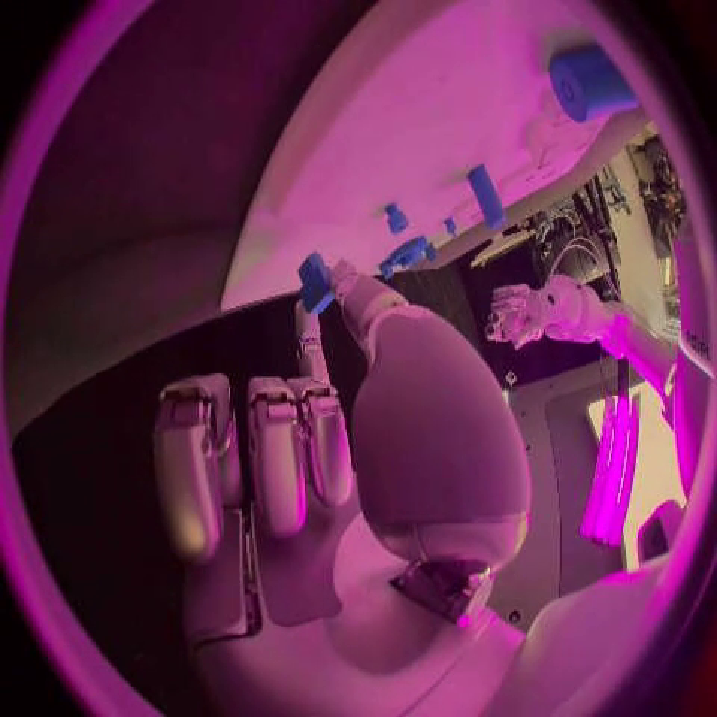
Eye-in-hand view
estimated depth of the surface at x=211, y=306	15.4 cm
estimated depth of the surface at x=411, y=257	26.8 cm
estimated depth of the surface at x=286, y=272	17.1 cm
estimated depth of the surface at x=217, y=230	8.7 cm
